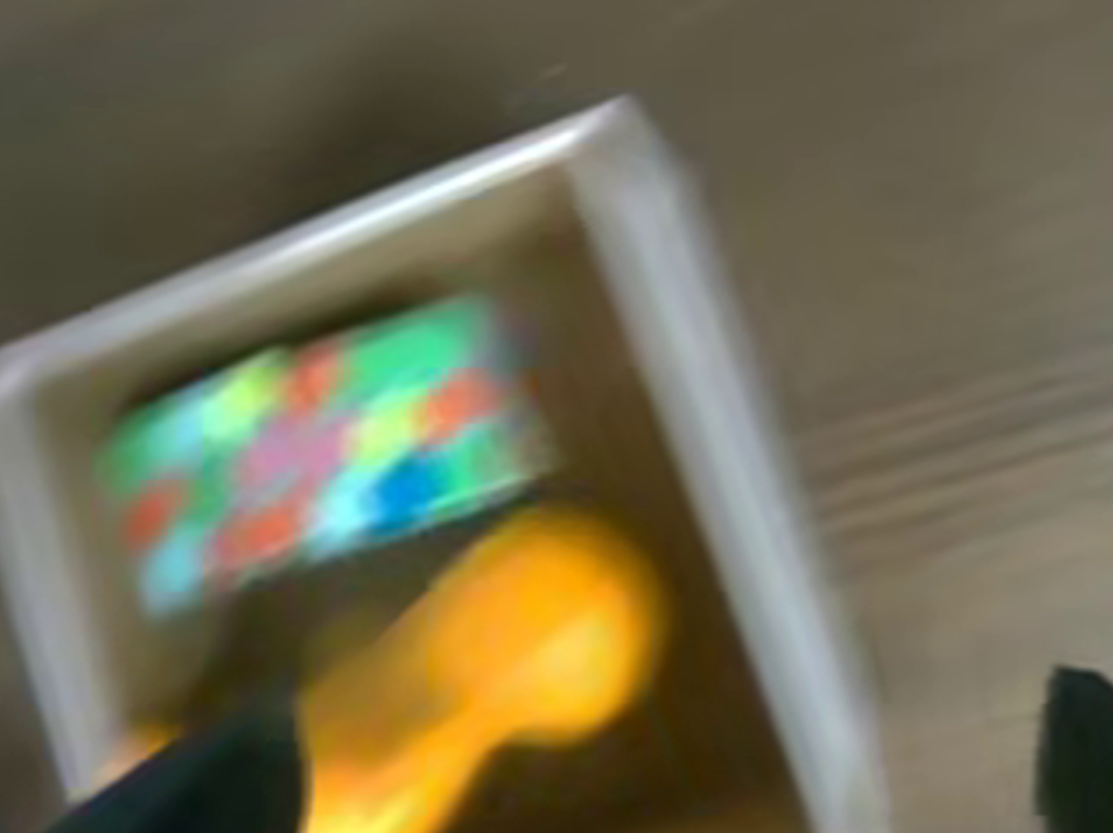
What's the multicoloured cube's width? (in inches) Approximately 2.4 inches.
Work out how long the multicoloured cube is. (in inches) Roughly 5.0 inches at its longest.
What is the distance between the camera and the multicoloured cube? (in inches) Around 13.1 inches.
